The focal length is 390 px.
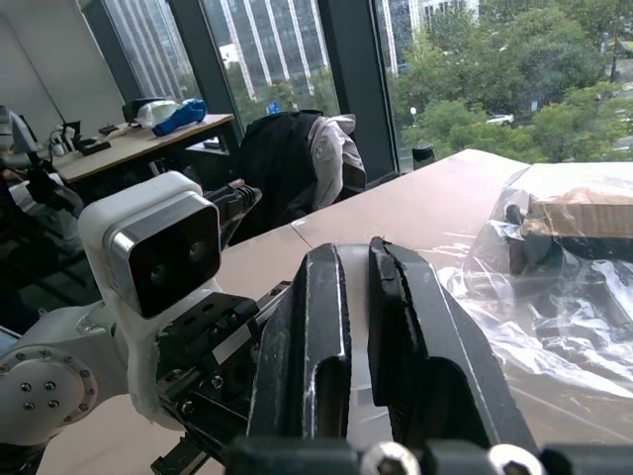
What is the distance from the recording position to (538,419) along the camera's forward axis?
272 mm

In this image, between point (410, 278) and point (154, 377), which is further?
point (154, 377)

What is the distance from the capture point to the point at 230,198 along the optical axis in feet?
0.619

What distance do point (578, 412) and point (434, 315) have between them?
10.48 inches

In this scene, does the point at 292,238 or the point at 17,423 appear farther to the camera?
the point at 292,238

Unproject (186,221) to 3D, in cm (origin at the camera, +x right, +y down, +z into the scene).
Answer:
(-4.9, -0.7, 15.6)

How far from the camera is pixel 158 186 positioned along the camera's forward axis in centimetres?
16.1

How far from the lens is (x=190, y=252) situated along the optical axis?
16.6cm

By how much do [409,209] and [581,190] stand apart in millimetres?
251

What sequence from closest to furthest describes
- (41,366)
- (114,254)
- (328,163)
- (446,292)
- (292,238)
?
(446,292) < (114,254) < (41,366) < (292,238) < (328,163)

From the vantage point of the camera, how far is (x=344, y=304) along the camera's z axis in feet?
0.232

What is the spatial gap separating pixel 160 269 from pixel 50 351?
11.9 centimetres

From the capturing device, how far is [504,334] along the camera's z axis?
12.10 inches

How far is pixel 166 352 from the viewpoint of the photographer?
169 mm

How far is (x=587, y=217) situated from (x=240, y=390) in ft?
1.095

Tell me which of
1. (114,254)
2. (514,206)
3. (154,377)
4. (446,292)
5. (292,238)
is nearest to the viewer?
(446,292)

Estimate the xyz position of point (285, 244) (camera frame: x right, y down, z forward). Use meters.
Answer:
(-0.038, 0.011, 0.607)

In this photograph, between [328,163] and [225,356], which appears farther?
[328,163]

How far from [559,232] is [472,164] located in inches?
13.64

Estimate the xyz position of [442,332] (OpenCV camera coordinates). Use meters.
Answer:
(0.022, 0.016, 0.065)

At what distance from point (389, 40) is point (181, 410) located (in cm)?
139.4

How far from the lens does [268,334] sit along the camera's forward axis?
6.9cm

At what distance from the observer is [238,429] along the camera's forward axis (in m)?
0.136
